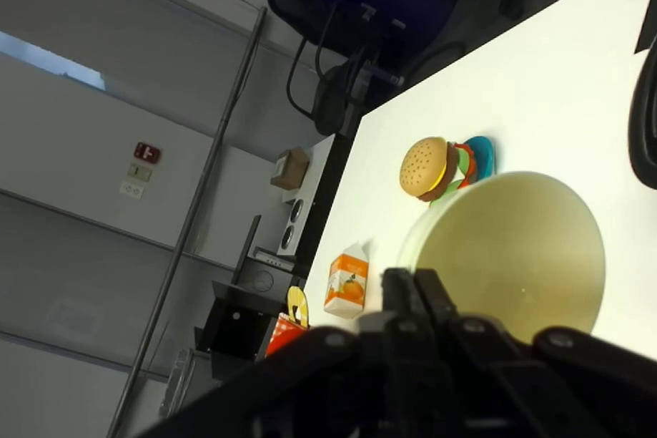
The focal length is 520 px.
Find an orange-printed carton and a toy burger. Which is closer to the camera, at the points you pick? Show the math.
Orange-printed carton: at (347, 284), depth: about 69.0 cm
Toy burger: at (429, 168), depth: about 53.2 cm
Comparison: 53.2 < 69.0
Answer: toy burger
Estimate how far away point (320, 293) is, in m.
0.87
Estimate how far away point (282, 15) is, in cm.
260.5
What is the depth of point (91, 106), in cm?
262.6
